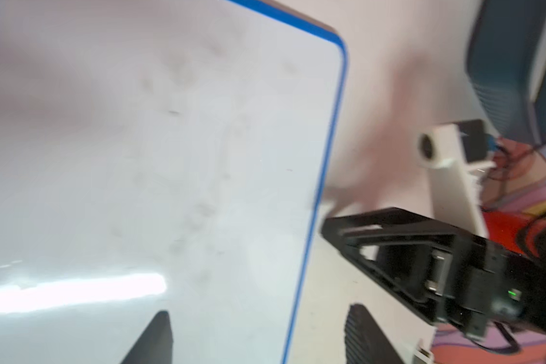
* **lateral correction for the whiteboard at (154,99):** left
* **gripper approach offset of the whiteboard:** 84 mm
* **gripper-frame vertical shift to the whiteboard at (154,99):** up 38 mm
